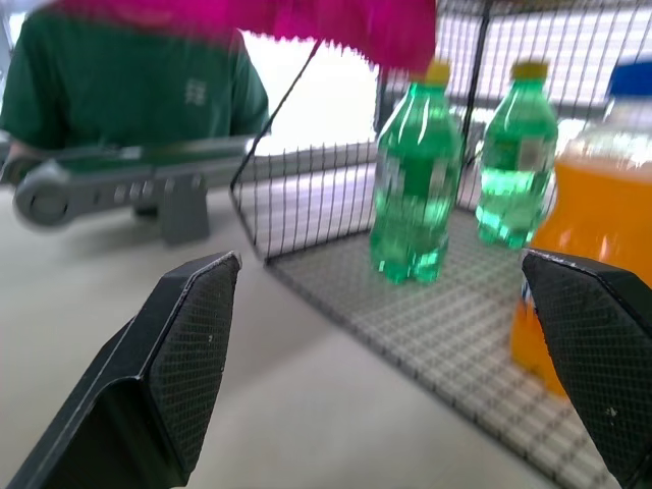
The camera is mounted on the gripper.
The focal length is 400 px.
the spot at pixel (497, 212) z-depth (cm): 36.3
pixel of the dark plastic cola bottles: Not visible
